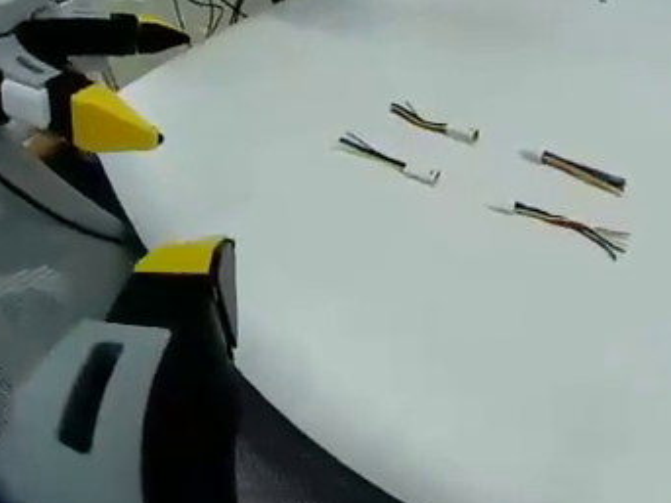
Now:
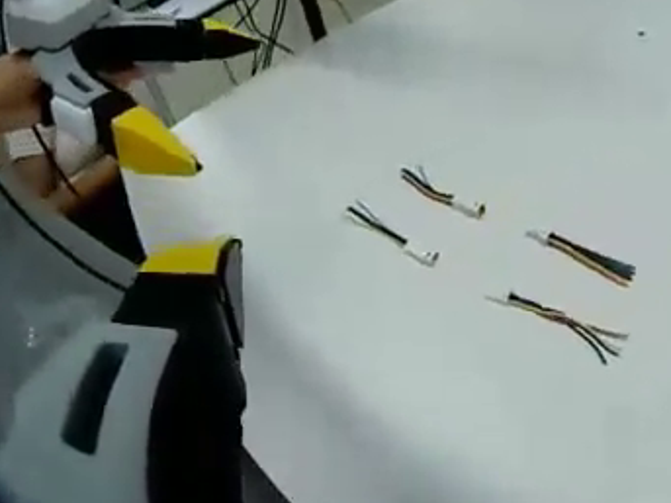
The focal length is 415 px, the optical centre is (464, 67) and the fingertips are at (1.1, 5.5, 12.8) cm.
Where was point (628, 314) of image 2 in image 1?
[626, 218]
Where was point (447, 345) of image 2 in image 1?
[458, 253]
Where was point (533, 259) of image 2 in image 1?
[529, 174]
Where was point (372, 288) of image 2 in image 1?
[373, 207]
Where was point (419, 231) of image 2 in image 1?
[415, 156]
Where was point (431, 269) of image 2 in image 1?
[432, 187]
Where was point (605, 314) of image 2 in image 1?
[605, 217]
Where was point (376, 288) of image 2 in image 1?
[377, 206]
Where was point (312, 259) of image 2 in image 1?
[307, 186]
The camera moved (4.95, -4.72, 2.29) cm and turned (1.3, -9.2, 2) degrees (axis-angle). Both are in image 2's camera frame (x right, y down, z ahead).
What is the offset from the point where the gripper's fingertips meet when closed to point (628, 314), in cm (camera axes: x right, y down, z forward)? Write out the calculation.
Match in image 1: (626, 218)
Lens distortion: too large to triangulate
Depth ≈ 20.3 cm
Right of the camera ≈ 9.9 cm
Down from the camera ≈ 14.8 cm
Offset = (right, down, depth) - fingertips = (9.9, 14.8, 20.3) - (1.1, 5.5, 12.8) = (8.8, 9.3, 7.5) cm
Between the fingers? no
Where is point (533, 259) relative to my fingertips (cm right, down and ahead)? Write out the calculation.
Match in image 1: (529, 174)
Lens distortion: too large to triangulate
Depth ≈ 25.7 cm
Right of the camera ≈ 4.6 cm
Down from the camera ≈ 13.0 cm
Offset = (right, down, depth) - fingertips = (4.6, 13.0, 25.7) - (1.1, 5.5, 12.8) = (3.5, 7.5, 12.9) cm
Between the fingers? no
